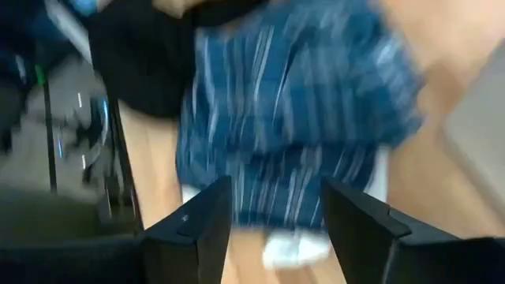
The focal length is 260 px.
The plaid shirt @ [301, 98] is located 17.8 centimetres from the end effector's fingertips.
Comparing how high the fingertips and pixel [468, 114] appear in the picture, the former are lower.
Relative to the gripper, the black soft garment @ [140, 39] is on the left.
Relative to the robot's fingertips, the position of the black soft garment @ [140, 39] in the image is higher.
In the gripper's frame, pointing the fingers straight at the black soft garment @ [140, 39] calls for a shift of 21.2 centimetres to the left and 6.8 centimetres up.
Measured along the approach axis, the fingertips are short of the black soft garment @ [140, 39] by 37.3 centimetres.
